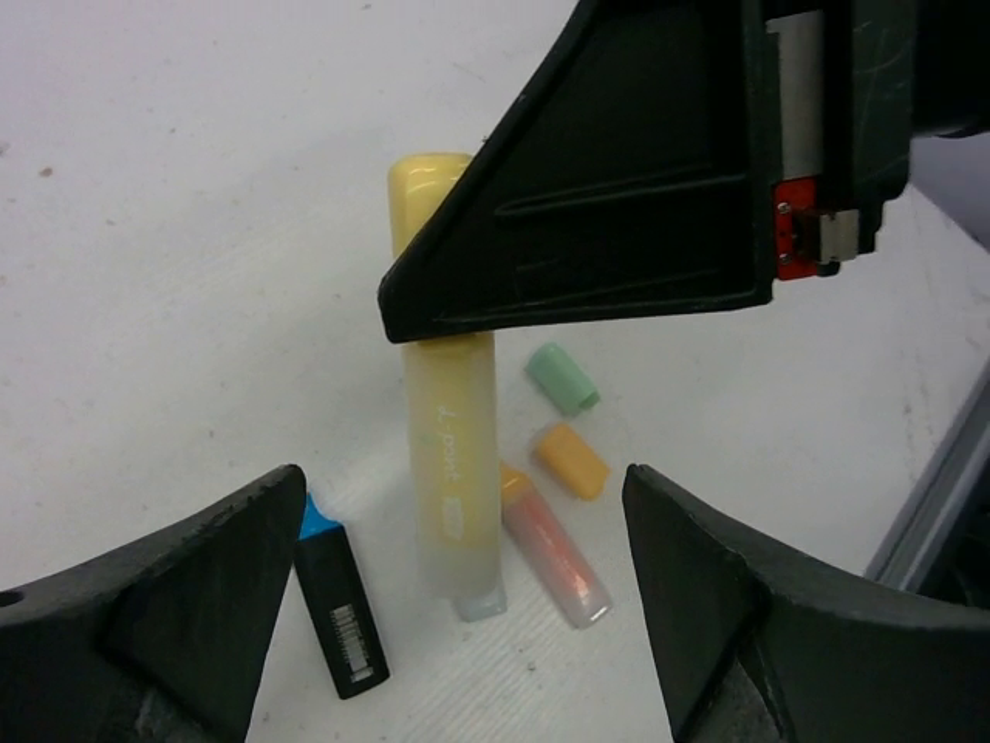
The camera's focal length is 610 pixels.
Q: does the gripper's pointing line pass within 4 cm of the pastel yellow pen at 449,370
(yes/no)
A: yes
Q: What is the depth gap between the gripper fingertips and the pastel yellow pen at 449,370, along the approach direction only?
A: 0.7 in
